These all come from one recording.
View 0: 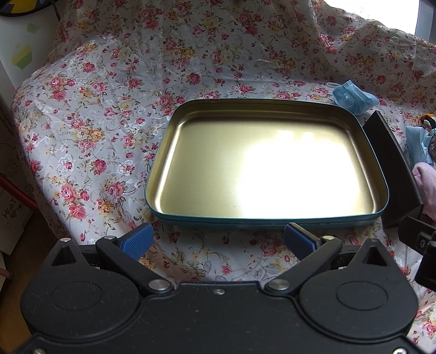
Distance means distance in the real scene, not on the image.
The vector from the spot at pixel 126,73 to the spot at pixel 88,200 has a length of 0.261 m.
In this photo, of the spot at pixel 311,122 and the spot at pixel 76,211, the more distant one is the spot at pixel 311,122.
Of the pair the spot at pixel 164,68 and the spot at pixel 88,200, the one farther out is the spot at pixel 164,68.
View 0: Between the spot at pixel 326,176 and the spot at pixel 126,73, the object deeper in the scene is the spot at pixel 126,73.
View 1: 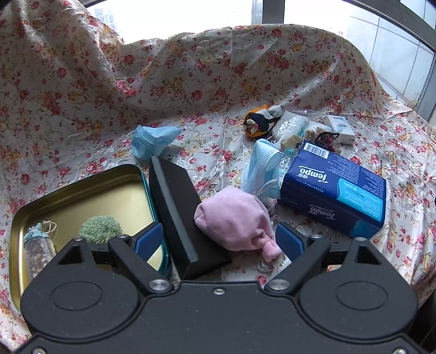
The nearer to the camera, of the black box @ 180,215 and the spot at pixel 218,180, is the black box @ 180,215.
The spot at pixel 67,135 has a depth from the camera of 0.356 m.
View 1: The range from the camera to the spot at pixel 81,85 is 0.349 m.
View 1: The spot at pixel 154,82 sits 0.408 m from the camera.
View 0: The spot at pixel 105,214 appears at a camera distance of 0.259 m.
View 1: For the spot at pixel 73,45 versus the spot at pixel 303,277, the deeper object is the spot at pixel 73,45.
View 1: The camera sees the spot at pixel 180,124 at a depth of 0.428 m.
